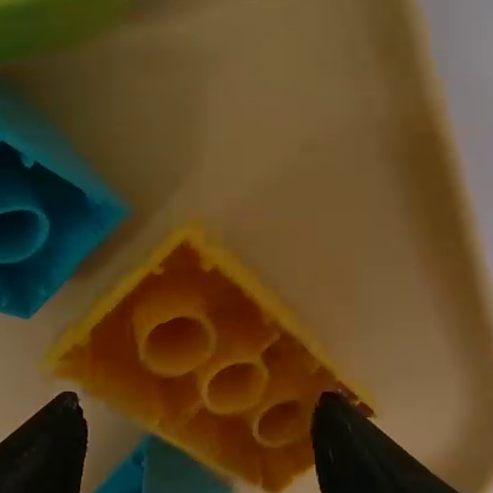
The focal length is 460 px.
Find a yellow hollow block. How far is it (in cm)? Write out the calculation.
Position in the image: (189, 347)
Edges: (118, 284), (294, 476)
Apparent size = sqrt((294 - 118)^2 + (476 - 284)^2) = 260 px
True size: about 5.4 cm
Distance from the camera = focal length * true size / apparent size = 460 * 5.4 / 260 = 9.6 cm
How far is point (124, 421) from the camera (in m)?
0.115
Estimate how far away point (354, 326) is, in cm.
11.1
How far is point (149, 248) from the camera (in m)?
0.105
